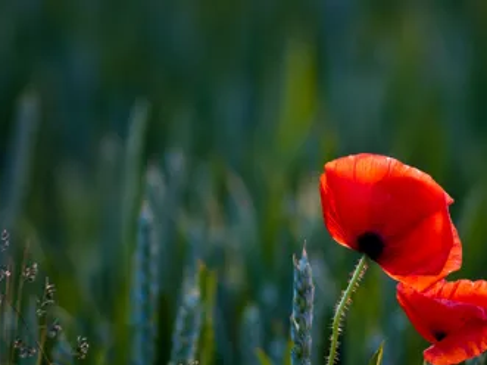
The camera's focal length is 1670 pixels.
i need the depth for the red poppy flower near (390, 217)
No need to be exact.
about 70 centimetres
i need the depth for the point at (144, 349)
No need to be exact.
about 91 centimetres
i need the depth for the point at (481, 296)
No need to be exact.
about 70 centimetres
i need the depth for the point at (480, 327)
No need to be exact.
about 69 centimetres
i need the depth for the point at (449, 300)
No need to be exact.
about 69 centimetres
